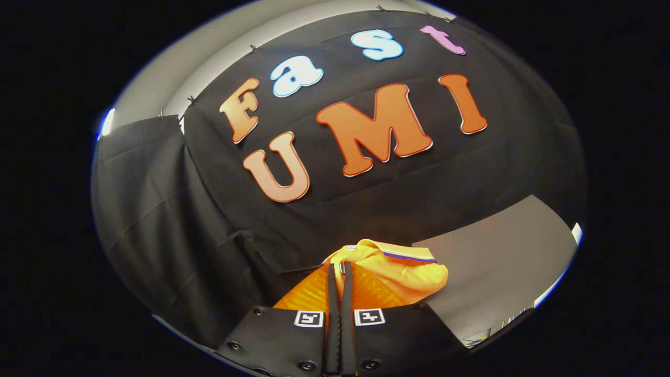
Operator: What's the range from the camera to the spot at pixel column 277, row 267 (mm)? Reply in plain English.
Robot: Seen from the camera, the spot at pixel column 277, row 267 lies at a depth of 870 millimetres.
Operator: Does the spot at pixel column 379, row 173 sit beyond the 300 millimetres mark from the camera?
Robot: yes
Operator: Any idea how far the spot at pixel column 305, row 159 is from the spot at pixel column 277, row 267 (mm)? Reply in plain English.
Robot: The distance from the spot at pixel column 305, row 159 to the spot at pixel column 277, row 267 is 740 millimetres.
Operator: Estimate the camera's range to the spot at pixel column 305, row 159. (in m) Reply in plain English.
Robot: Along the camera's viewing axis, the spot at pixel column 305, row 159 is 0.675 metres out.
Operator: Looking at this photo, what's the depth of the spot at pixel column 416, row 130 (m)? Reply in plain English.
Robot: The estimated depth of the spot at pixel column 416, row 130 from the camera is 0.554 metres.
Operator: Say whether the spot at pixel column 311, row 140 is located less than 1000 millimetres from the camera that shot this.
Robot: yes
